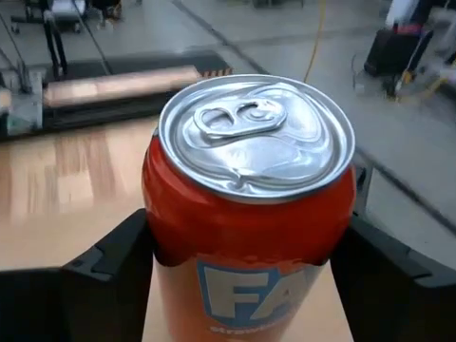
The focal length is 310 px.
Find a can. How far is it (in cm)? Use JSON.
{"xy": [251, 205], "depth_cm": 7.9}
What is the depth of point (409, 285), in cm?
6.9
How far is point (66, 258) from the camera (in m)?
0.351
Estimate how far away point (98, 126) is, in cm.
53.6
